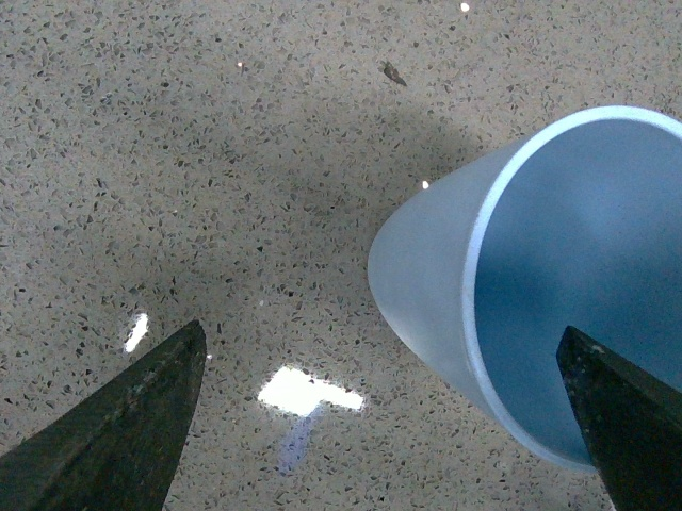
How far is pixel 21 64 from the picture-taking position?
15.0cm

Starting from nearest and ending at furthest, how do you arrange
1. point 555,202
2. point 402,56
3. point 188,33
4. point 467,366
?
point 467,366, point 555,202, point 188,33, point 402,56

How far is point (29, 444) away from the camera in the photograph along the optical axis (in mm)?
62

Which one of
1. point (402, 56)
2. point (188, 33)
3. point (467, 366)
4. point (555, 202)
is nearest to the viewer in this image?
point (467, 366)

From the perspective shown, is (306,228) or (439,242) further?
(306,228)

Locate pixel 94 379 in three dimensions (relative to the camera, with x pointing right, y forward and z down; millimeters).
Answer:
(-91, 155, 43)

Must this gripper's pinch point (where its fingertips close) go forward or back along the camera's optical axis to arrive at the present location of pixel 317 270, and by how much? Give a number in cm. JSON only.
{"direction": "forward", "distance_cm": 7.4}

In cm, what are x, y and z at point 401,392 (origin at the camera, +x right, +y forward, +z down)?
(2.6, 18.5, 5.7)

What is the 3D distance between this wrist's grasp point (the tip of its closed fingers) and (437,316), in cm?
1.6

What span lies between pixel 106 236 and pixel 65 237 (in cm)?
1.3

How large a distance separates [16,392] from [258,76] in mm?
147

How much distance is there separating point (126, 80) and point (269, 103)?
0.053m

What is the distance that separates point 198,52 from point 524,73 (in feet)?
0.487

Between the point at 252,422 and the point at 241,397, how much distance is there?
11 millimetres

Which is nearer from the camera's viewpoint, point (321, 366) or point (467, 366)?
point (467, 366)

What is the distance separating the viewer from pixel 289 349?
17.3 cm

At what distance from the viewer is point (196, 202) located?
164mm

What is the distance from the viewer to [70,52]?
0.154m

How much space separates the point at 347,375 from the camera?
179 millimetres

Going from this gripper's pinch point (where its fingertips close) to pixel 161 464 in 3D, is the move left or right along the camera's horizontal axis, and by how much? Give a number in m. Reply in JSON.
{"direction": "left", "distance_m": 0.045}

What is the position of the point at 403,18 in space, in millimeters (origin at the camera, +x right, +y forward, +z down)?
(28, 187, -108)

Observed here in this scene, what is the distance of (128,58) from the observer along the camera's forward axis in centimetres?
15.9

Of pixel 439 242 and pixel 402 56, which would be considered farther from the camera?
pixel 402 56

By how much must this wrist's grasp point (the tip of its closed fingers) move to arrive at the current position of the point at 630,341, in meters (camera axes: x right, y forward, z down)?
(0.071, 0.016, 0.004)

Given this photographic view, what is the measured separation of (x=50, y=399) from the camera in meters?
0.151

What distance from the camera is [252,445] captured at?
0.556 feet

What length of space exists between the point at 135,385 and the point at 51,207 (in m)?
0.111
